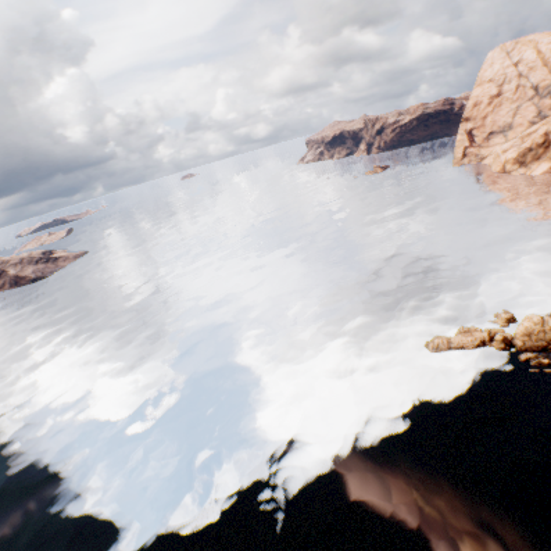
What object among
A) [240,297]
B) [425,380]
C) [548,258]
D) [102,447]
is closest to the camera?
[425,380]

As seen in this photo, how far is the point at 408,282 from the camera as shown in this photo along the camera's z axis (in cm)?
6035

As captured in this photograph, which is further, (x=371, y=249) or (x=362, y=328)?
(x=371, y=249)

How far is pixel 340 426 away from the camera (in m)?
39.0

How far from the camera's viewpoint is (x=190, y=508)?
117ft

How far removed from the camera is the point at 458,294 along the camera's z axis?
5352cm

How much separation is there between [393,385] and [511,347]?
11131mm

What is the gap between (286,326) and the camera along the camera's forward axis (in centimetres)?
5844

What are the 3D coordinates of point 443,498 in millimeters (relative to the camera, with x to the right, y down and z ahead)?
(10436, 13568, 30497)

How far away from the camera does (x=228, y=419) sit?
44190mm

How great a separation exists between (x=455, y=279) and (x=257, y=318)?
2652cm

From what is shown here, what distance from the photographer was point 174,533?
33950 millimetres

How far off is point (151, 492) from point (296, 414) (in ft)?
43.5

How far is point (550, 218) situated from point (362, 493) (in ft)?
178

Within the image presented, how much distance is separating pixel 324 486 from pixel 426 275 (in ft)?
115

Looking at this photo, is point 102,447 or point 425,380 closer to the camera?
point 425,380

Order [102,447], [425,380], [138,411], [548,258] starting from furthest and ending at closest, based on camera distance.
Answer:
1. [548,258]
2. [138,411]
3. [102,447]
4. [425,380]

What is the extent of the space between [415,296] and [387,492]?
28594mm

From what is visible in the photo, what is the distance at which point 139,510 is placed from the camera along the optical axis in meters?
36.9

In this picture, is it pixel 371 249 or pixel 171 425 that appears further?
pixel 371 249

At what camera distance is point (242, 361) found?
53480 mm

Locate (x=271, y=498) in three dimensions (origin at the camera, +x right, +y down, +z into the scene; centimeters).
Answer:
(-36, 1546, 3436)

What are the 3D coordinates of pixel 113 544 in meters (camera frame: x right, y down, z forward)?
(-11.63, 18.73, 34.62)
